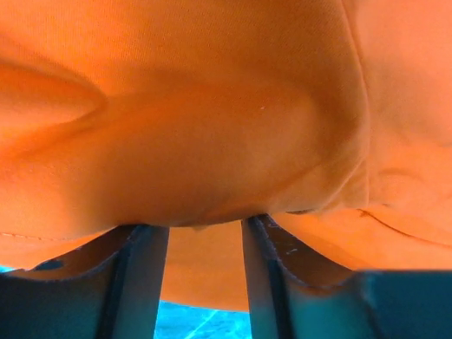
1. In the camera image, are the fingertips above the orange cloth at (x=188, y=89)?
No.
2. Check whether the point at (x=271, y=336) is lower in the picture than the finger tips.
Yes.
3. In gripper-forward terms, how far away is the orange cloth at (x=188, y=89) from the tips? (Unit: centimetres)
0.6 centimetres.
